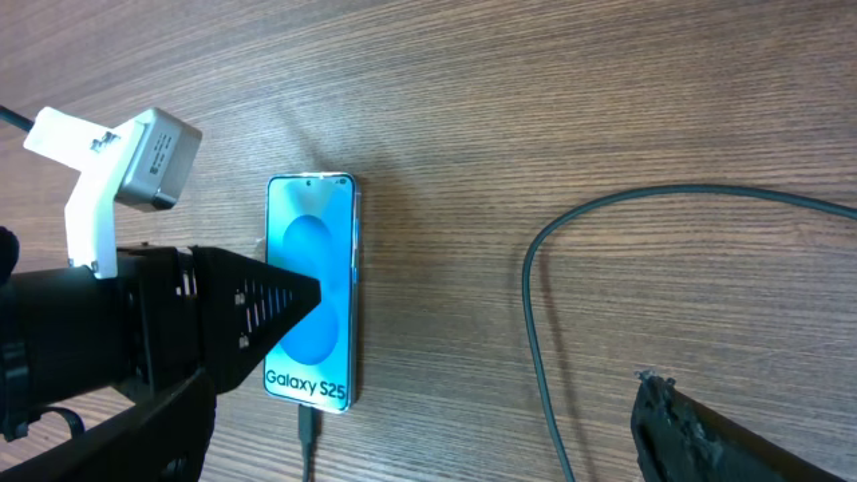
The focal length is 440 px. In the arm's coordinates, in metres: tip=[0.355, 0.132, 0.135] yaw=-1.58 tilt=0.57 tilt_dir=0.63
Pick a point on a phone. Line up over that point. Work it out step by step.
Phone: pixel (314, 200)
Where the gripper would land: (522, 311)
Gap right in the picture ≈ -0.127 m
Gap up in the picture ≈ 0.063 m
Picture right, in the arm's axes = (cos(yaw), sin(yaw)) = (cos(-1.58), sin(-1.58)) = (-0.009, -1.000)
Picture up, in the arm's axes = (-sin(yaw), cos(yaw)) = (1.000, -0.009)
Move = gap right * picture right + gap up * picture up = -0.127 * (-0.009, -1.000) + 0.063 * (1.000, -0.009) = (0.064, 0.126) m
New position = tip + move = (0.355, 0.132) + (0.064, 0.126) = (0.419, 0.258) m
Distance to move = sqrt(0.064^2 + 0.126^2) = 0.141 m
Already lined up (within 0.02 m)? 0.141 >= 0.02, so no
